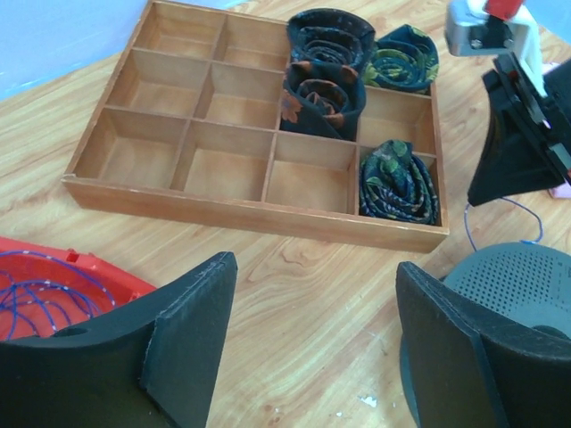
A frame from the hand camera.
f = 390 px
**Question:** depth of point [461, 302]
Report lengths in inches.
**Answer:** 3.8 inches

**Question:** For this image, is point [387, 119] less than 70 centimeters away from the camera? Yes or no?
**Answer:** yes

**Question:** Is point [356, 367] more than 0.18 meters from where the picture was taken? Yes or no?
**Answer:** yes

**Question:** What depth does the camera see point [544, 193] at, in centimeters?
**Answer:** 43.3 centimeters

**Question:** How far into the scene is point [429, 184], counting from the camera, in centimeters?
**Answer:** 37.1 centimeters

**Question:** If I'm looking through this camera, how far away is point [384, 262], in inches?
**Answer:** 14.9 inches

